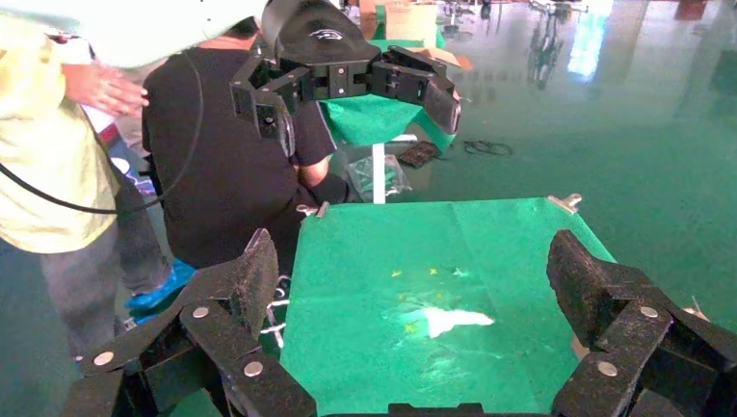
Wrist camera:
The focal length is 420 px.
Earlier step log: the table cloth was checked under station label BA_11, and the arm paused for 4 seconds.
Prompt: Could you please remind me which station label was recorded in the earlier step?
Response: BA_11

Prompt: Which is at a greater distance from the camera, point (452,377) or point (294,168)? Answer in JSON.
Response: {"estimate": "point (294,168)"}

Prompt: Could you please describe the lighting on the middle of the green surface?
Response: Bright, with a washed-out glare

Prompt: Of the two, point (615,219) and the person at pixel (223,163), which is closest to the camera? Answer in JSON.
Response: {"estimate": "person at pixel (223,163)"}

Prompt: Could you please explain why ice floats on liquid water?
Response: Ice floats because it is less dense than liquid water.

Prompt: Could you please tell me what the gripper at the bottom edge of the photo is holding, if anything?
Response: Nothing

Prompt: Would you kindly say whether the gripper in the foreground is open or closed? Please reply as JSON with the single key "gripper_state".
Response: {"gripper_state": "open"}

